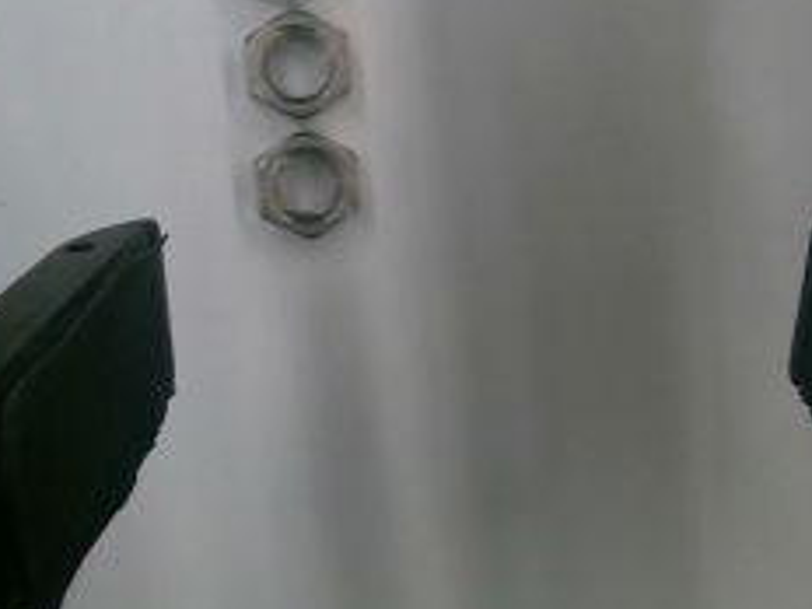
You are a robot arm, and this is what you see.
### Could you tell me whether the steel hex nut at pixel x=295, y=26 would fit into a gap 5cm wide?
Yes.

